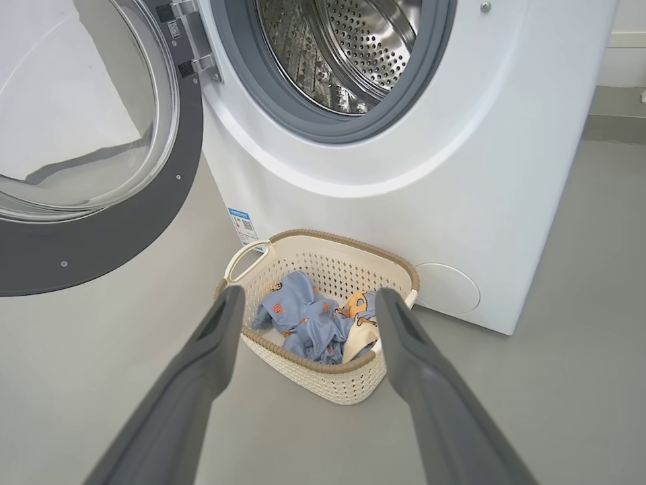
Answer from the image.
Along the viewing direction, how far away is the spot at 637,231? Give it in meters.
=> 0.636 m
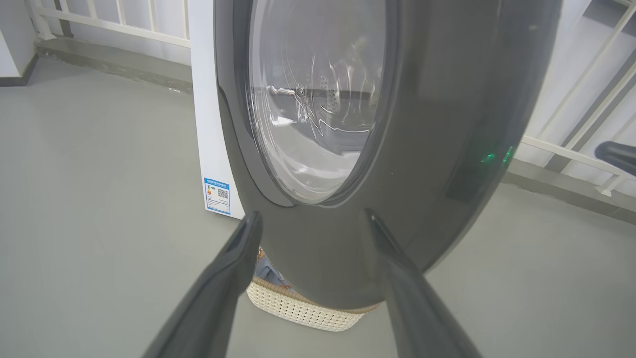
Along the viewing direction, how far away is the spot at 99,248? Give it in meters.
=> 0.511 m
